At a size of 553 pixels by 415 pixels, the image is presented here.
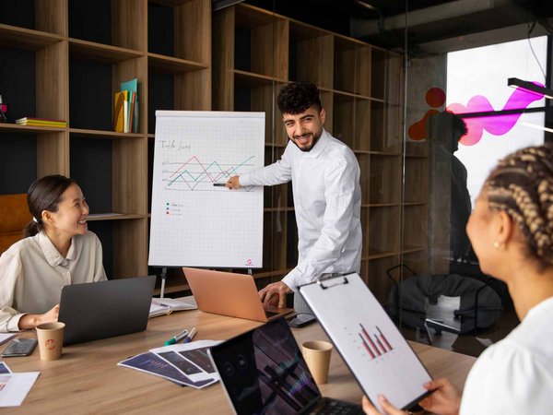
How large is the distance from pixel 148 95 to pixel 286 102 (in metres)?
1.51

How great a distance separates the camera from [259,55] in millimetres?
4184

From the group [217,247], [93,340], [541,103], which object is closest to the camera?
[93,340]

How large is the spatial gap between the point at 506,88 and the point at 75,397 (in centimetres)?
250

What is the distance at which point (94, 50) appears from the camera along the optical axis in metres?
3.22

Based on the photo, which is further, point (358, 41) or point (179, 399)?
point (358, 41)

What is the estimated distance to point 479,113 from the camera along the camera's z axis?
113 inches

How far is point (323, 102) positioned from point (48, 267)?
2.23 metres

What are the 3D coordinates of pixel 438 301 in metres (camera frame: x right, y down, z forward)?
(0.98, 0.57, 3.22)

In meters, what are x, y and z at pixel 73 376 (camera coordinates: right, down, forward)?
(-0.52, 0.43, 1.36)

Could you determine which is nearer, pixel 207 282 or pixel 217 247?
pixel 207 282

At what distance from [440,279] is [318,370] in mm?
2058

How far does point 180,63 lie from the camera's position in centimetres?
358

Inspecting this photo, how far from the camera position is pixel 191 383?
1311 millimetres

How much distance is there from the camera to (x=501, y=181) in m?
0.86

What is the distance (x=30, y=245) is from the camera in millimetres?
2072

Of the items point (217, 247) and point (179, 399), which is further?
point (217, 247)

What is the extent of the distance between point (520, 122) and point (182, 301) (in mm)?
1900

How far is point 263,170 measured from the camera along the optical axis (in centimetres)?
318

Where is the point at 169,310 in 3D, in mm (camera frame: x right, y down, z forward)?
(-403, 385, 1992)

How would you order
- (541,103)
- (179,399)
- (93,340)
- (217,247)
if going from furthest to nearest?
(217,247), (541,103), (93,340), (179,399)

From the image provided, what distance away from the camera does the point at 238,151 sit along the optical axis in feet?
10.9

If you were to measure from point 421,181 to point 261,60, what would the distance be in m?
1.71
